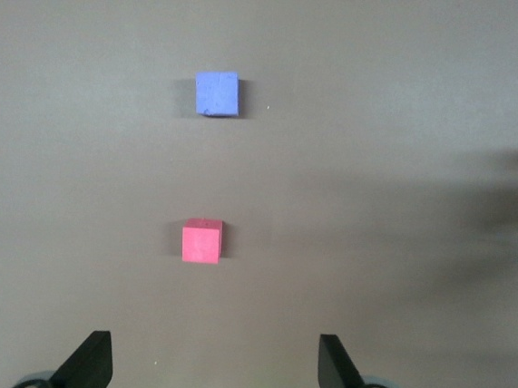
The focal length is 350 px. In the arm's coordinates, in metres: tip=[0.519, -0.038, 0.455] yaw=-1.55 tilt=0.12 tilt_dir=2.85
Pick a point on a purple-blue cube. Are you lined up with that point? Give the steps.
Purple-blue cube: pixel (218, 86)
Spot straight below the gripper: (241, 203)
Error right in the picture: about -0.029 m
Error up in the picture: about 0.185 m
Picture right, in the arm's axes = (cos(yaw), sin(yaw)) = (cos(-1.55), sin(-1.55)) = (0.021, -1.000)
Picture up, in the arm's axes = (-sin(yaw), cos(yaw)) = (1.000, 0.021)
Move = error right * picture right + error up * picture up = -0.029 * (0.021, -1.000) + 0.185 * (1.000, 0.021) = (0.184, 0.033) m
New position = tip + move = (0.519, -0.038) + (0.184, 0.033) = (0.703, -0.005) m
Distance to move = sqrt(0.184^2 + 0.033^2) = 0.187 m
Lined up (within 0.02 m)? 0.187 >= 0.02, so no
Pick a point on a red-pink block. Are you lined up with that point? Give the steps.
Red-pink block: pixel (201, 233)
Spot straight below the gripper: (241, 203)
Error right in the picture: about -0.064 m
Error up in the picture: about -0.040 m
Picture right, in the arm's axes = (cos(yaw), sin(yaw)) = (cos(-1.55), sin(-1.55)) = (0.021, -1.000)
Picture up, in the arm's axes = (-sin(yaw), cos(yaw)) = (1.000, 0.021)
Move = error right * picture right + error up * picture up = -0.064 * (0.021, -1.000) + (-0.040) * (1.000, 0.021) = (-0.041, 0.063) m
New position = tip + move = (0.519, -0.038) + (-0.041, 0.063) = (0.478, 0.025) m
Distance to move = sqrt((-0.041)^2 + 0.063^2) = 0.075 m
Lined up (within 0.02 m)? 0.075 >= 0.02, so no
